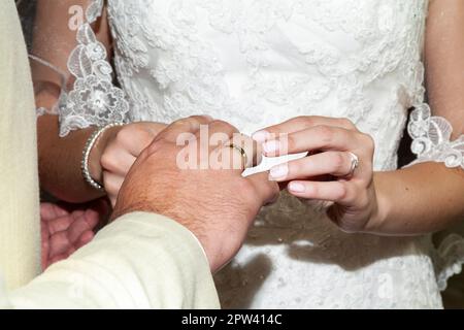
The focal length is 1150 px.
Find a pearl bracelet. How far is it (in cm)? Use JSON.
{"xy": [88, 152], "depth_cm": 103.9}
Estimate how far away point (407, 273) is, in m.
1.141
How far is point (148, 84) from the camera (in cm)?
108.8
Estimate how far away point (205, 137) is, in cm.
84.6
